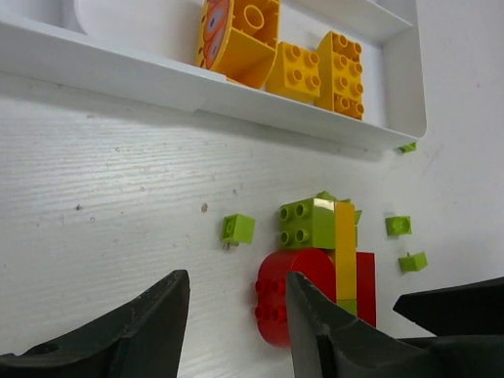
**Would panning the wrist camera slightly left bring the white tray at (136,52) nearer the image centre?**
yes

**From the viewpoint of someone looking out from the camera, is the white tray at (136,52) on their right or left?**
left

